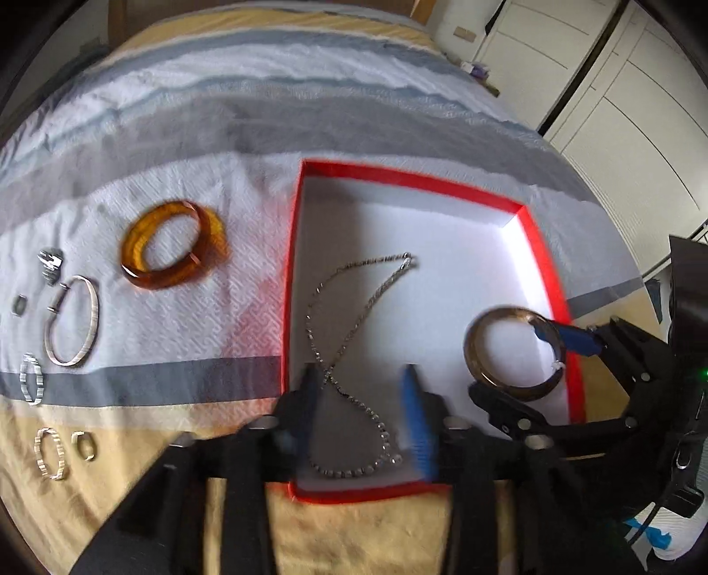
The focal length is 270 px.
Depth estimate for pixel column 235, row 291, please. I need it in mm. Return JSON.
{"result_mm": 156}
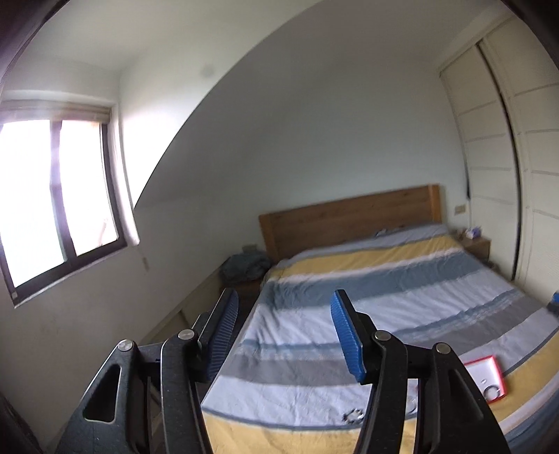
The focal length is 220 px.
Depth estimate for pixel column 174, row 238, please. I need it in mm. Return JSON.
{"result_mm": 1492}
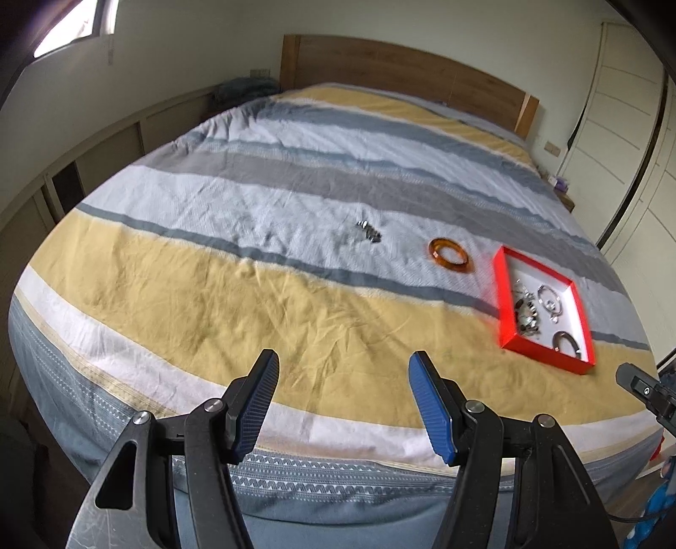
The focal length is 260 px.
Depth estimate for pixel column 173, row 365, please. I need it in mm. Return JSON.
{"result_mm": 228}
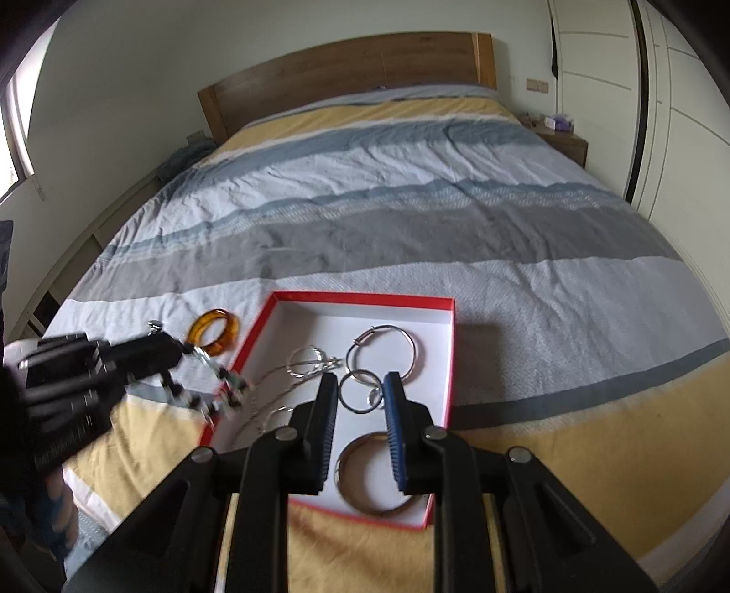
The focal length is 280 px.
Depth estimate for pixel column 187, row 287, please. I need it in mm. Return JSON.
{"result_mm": 429}
